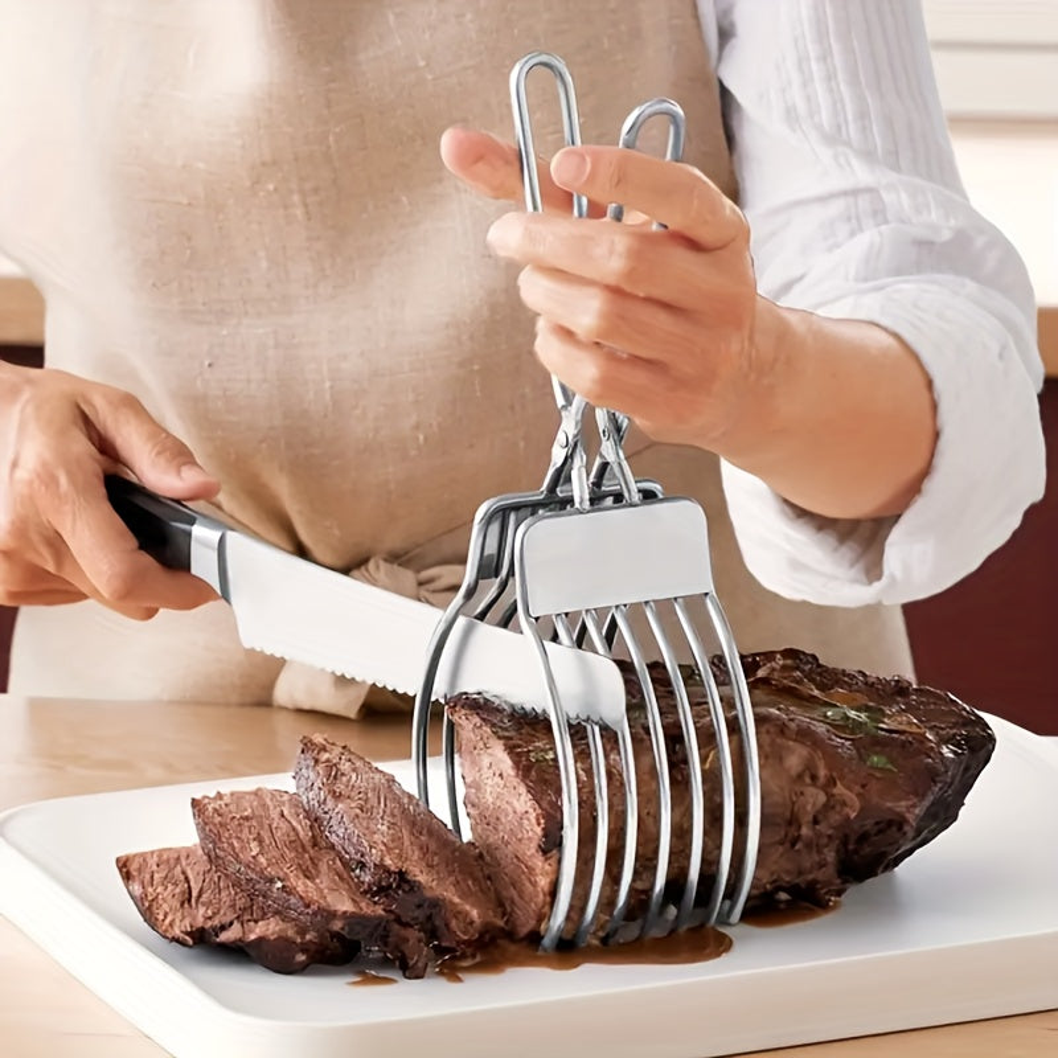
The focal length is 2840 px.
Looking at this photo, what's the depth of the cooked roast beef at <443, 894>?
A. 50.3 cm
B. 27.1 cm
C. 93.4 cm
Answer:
C. 93.4 cm
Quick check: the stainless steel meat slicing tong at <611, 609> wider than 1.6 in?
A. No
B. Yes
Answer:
B. Yes
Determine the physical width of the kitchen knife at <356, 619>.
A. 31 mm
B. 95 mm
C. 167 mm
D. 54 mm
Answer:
A. 31 mm
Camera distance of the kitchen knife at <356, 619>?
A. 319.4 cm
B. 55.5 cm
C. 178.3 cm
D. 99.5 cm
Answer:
D. 99.5 cm
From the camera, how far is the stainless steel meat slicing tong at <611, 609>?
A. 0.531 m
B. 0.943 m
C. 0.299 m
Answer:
B. 0.943 m
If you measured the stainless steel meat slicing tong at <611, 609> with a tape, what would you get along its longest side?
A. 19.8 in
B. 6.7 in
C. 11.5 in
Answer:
C. 11.5 in
